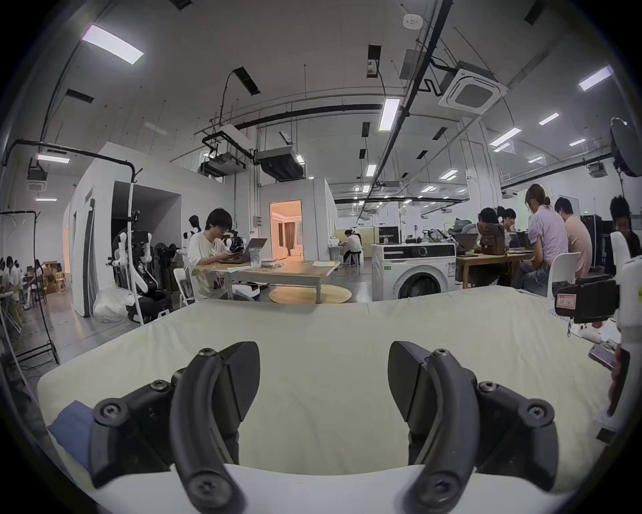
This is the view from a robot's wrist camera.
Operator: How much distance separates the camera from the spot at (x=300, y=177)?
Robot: 6.22 m
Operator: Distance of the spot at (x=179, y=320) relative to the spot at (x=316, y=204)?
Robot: 5.91 m
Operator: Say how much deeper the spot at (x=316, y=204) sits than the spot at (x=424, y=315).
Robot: 5.51 m
